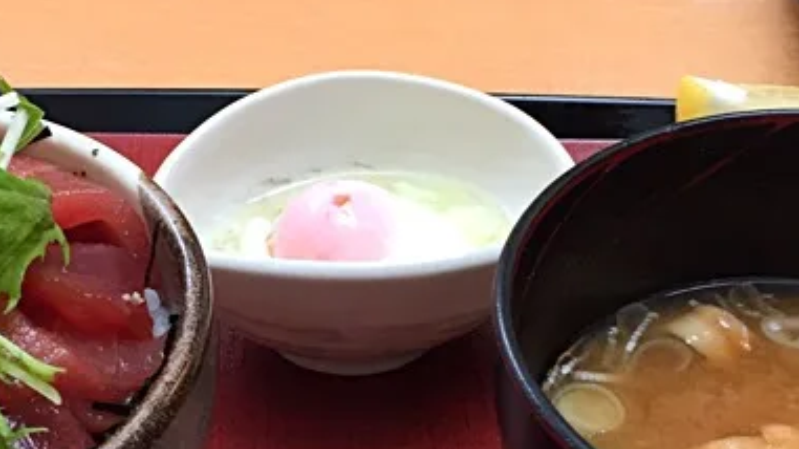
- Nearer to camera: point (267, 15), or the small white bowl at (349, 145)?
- The small white bowl at (349, 145).
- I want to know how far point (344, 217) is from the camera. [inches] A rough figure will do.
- Approximately 24 in.
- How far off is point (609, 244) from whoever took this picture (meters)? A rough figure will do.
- Approximately 0.52 m.
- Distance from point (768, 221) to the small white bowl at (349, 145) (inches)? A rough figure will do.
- Approximately 7 in.
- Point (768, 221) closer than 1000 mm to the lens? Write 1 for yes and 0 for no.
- 1
